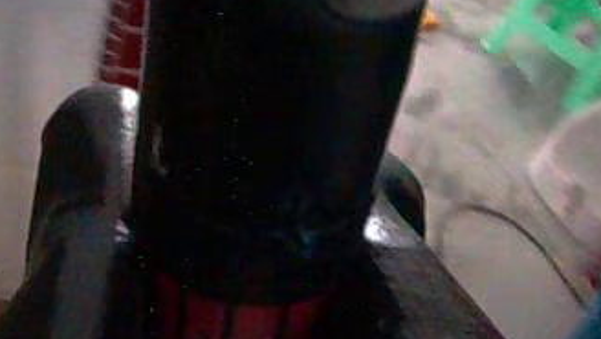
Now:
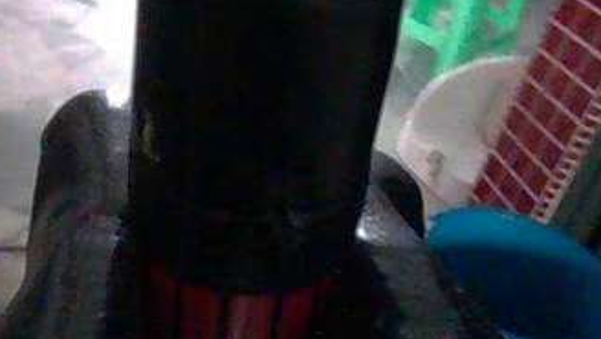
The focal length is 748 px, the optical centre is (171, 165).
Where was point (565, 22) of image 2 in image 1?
out of view
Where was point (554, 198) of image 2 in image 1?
out of view
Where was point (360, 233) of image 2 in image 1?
on the gripper
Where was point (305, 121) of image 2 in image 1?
on the gripper
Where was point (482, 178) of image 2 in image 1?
out of view
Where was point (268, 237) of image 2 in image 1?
on the gripper
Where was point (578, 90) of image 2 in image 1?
out of view
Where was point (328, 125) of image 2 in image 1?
on the gripper
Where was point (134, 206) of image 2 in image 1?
on the gripper
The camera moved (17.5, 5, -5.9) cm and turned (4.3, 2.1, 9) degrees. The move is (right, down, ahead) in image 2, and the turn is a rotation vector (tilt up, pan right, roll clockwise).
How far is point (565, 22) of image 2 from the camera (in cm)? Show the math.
Match in image 1: out of view, so can't triangulate
Depth by eye ≈ 106.0 cm
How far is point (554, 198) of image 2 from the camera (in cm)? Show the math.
Match in image 1: out of view, so can't triangulate
Depth by eye ≈ 108.4 cm
